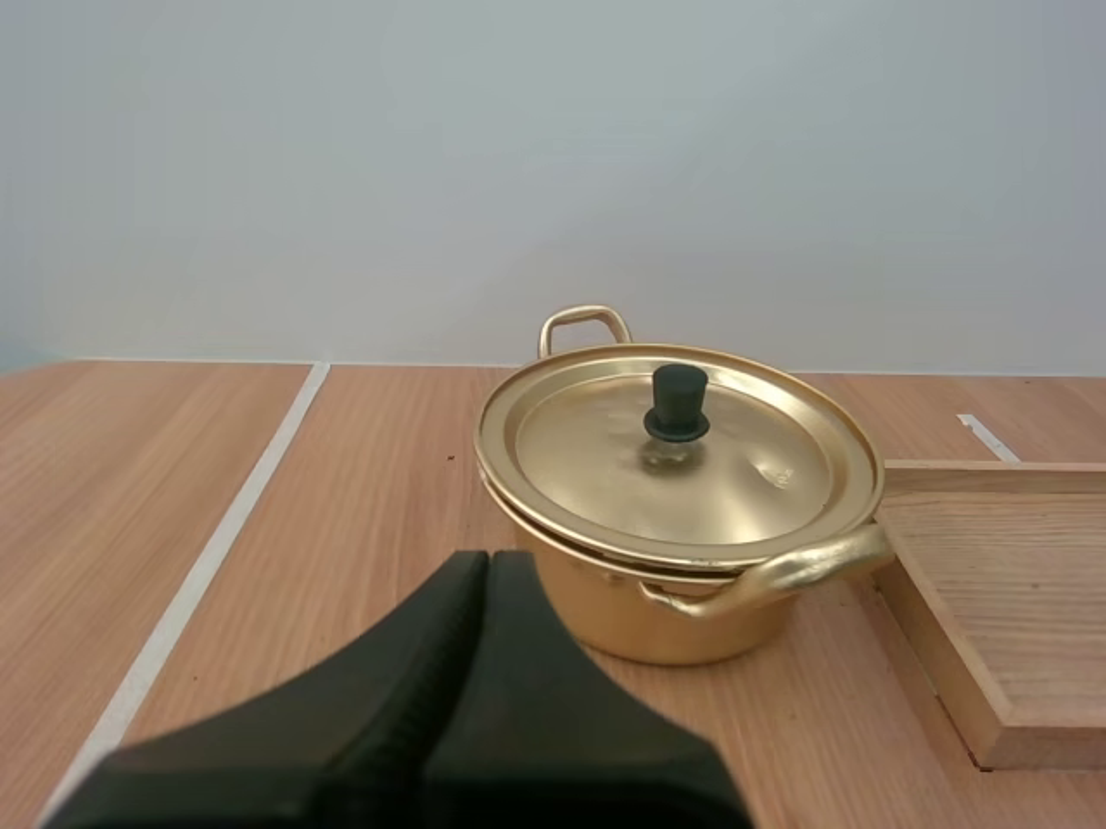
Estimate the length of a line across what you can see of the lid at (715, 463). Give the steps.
True size ~ 16.4 cm
Endpoints: (479, 425), (880, 491)
Size in pixels = sqrt((880 - 479)**2 + (491 - 425)**2) = 406 px
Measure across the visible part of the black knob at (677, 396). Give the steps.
True size ~ 3.2 cm
Endpoints: (677, 365), (677, 442)
Size in pixels = 442 - 365 = 77 px
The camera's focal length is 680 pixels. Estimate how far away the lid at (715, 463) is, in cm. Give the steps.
Depth = focal length * true size / size in pixels = 680 * 16.4 / 406 = 27.5 cm
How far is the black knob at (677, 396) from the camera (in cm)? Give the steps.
Depth = focal length * true size / size in pixels = 680 * 3.2 / 77 = 28.3 cm
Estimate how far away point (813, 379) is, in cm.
49.8
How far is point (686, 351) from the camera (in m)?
0.36
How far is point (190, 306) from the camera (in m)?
0.47
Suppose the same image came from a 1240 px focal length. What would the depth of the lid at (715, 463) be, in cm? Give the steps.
Depth = focal length * true size / size in pixels = 1240 * 16.4 / 406 = 50.1 cm
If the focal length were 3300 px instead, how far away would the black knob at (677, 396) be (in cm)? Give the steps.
Depth = focal length * true size / size in pixels = 3300 * 3.2 / 77 = 137.1 cm
